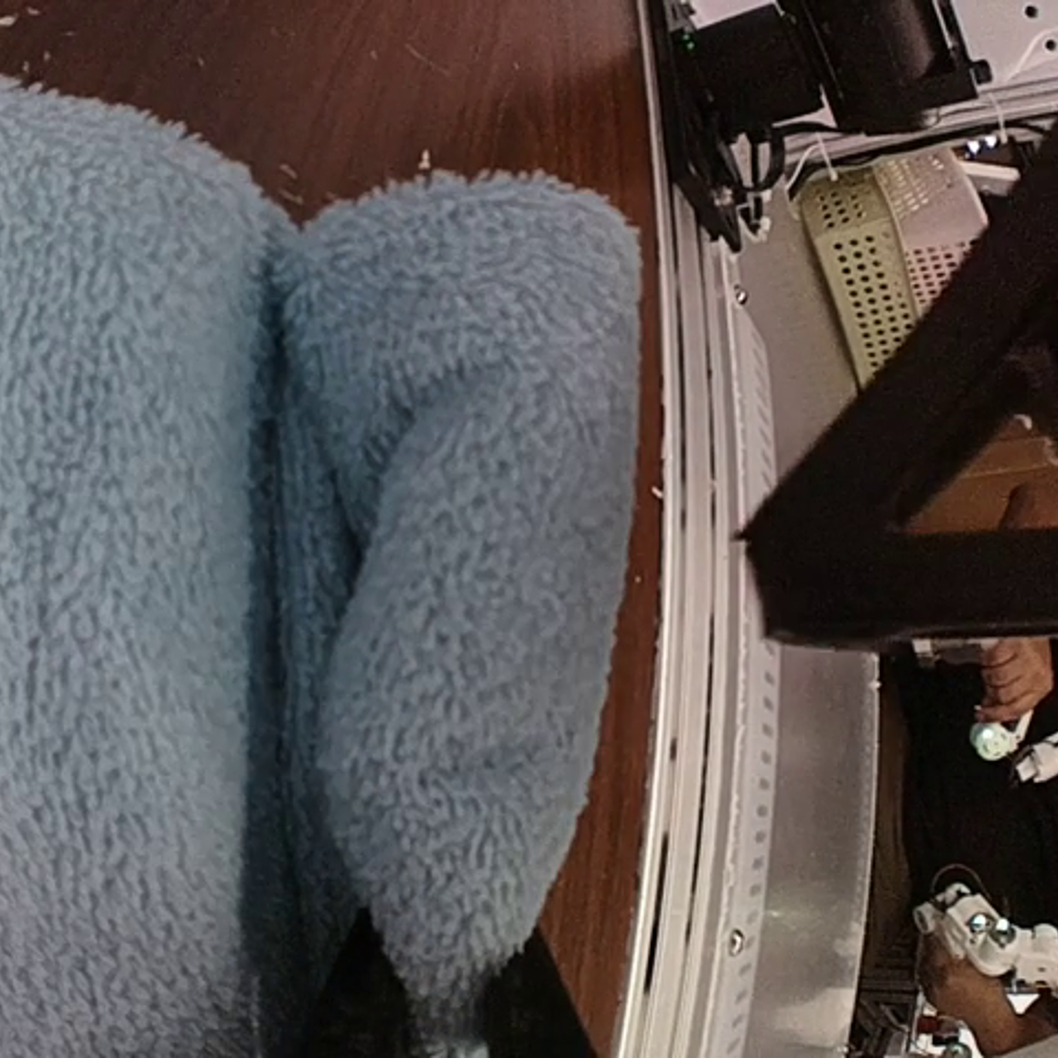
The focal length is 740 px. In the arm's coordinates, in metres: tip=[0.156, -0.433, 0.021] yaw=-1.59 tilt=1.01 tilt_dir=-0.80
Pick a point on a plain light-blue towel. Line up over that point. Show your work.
Plain light-blue towel: pixel (168, 534)
Where the gripper would land: (418, 929)
Offset right in the picture ≈ -0.041 m
Offset up in the picture ≈ 0.049 m
Picture right, in the arm's axes = (cos(yaw), sin(yaw)) = (cos(-1.59), sin(-1.59)) = (-0.019, -1.000)
Picture up, in the arm's axes = (-sin(yaw), cos(yaw)) = (1.000, -0.019)
Move = offset right * picture right + offset up * picture up = -0.041 * (-0.019, -1.000) + 0.049 * (1.000, -0.019) = (0.050, 0.040) m
Goal = tip + move = (0.156, -0.433) + (0.050, 0.040) = (0.206, -0.393) m
Length of the move = sqrt(0.050^2 + 0.040^2) = 0.064 m
Lined up to begin with (within 0.02 m)? 0.064 >= 0.02, so no
